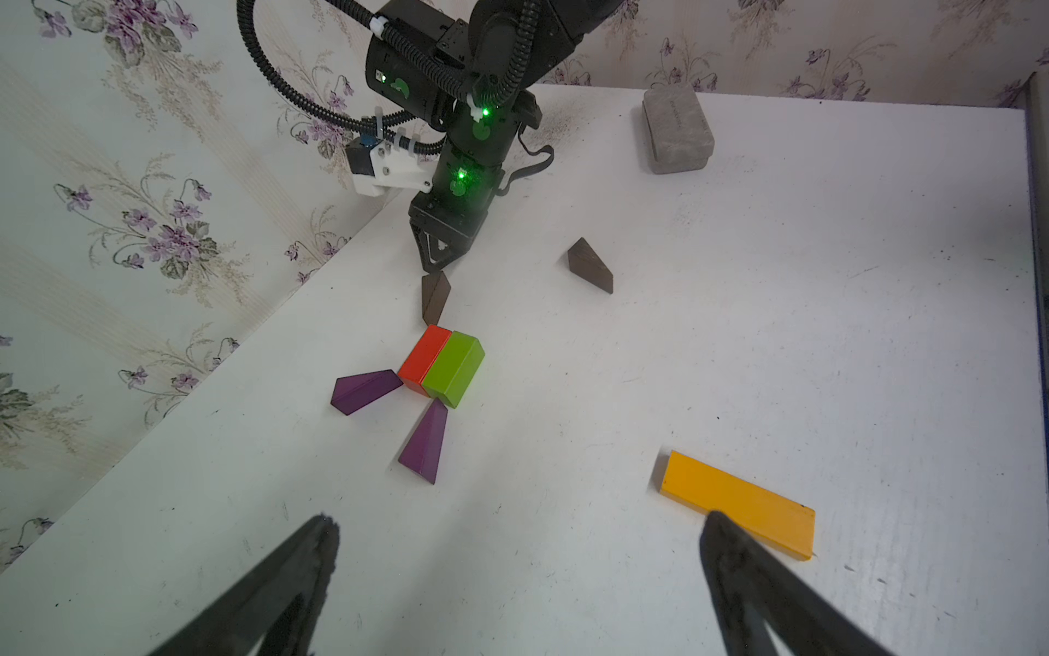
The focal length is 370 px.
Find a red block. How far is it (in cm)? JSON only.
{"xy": [417, 365], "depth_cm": 35.2}
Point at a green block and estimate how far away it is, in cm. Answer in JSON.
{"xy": [457, 363], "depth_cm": 34.4}
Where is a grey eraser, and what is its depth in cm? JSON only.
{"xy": [679, 128], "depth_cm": 47.5}
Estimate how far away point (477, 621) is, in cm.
25.4
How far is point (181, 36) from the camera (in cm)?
38.1
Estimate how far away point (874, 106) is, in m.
0.470
